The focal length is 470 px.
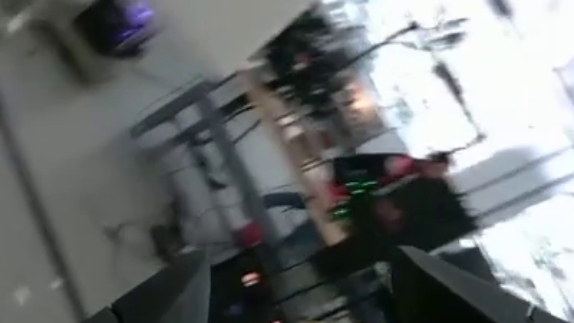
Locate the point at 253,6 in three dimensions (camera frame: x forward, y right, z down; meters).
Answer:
(0.268, -0.020, -0.088)

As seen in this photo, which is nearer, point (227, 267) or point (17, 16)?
point (17, 16)

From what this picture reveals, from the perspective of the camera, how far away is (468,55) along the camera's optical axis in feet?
11.15

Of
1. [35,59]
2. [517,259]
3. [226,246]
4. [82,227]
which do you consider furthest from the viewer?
[517,259]

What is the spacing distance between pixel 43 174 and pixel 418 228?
6.285ft

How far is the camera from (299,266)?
2.51m

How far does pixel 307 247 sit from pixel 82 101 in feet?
4.86

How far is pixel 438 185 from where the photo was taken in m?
2.67

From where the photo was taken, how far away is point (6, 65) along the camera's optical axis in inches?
82.40

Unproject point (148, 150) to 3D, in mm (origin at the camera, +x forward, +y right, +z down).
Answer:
(2858, -871, -70)

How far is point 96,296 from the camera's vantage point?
1828mm

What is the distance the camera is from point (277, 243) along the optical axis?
2518 millimetres

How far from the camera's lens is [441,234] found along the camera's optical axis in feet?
8.45

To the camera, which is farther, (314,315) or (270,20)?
(314,315)

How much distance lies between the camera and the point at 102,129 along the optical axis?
253.3 centimetres

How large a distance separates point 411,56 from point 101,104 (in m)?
2.15

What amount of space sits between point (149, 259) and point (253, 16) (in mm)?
2195

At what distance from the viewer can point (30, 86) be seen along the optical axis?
2170 mm

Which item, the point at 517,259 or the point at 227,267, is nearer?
the point at 227,267

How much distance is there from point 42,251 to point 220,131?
49.36 inches

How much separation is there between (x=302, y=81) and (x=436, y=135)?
41.32 inches

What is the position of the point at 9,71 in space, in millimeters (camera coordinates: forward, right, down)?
(2085, -1293, -421)

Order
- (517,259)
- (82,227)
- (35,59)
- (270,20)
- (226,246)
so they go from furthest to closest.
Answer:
(517,259), (226,246), (35,59), (82,227), (270,20)
